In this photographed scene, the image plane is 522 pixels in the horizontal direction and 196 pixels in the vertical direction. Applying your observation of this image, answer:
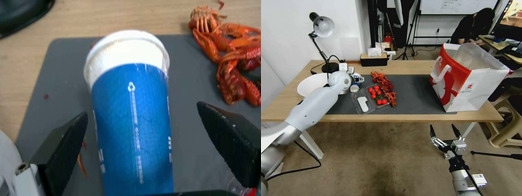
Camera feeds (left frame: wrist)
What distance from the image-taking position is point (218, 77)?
203 mm

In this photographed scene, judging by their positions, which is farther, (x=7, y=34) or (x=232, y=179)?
(x=7, y=34)

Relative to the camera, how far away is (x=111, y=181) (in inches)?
4.56

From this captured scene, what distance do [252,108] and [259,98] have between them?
0.014 m

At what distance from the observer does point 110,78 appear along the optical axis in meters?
0.126

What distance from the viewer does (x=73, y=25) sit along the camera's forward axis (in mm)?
323

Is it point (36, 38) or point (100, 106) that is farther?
point (36, 38)

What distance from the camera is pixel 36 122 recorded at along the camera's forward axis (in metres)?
0.215

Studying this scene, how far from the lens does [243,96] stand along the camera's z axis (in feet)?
0.570

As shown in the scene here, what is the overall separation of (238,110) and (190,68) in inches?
3.25

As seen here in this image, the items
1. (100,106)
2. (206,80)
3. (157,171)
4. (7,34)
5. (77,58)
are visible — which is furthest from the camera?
(7,34)

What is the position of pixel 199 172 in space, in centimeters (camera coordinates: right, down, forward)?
(8.4, 6.7, 15.9)

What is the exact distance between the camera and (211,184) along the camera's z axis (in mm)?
149

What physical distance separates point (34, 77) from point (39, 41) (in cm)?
8.7

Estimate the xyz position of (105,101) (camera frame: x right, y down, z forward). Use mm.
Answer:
(-24, 1, 125)

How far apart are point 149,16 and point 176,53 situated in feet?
0.352

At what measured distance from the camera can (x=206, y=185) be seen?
15.0 cm

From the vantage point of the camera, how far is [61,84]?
245 mm

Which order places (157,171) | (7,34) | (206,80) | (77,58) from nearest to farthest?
1. (157,171)
2. (206,80)
3. (77,58)
4. (7,34)

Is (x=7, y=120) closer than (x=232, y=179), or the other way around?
(x=232, y=179)

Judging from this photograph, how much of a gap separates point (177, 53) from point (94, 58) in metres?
0.166

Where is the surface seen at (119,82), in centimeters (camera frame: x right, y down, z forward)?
(-0.9, -1.1, 12.1)

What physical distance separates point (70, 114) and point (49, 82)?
0.079 m
